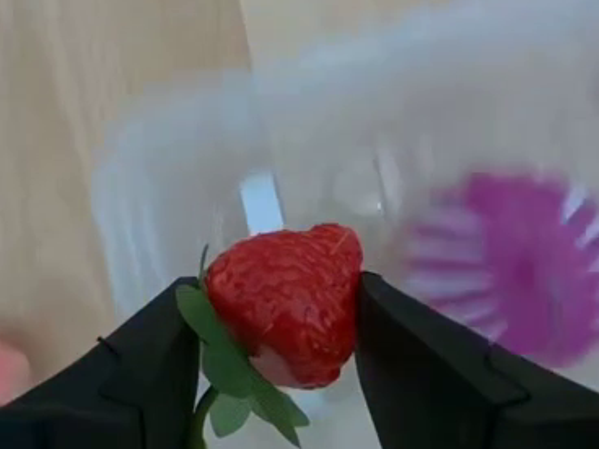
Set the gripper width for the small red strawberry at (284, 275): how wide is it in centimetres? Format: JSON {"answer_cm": 2.5}
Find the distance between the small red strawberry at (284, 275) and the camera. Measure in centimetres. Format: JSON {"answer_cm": 9.5}
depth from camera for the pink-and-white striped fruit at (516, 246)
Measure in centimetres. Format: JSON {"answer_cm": 13.1}
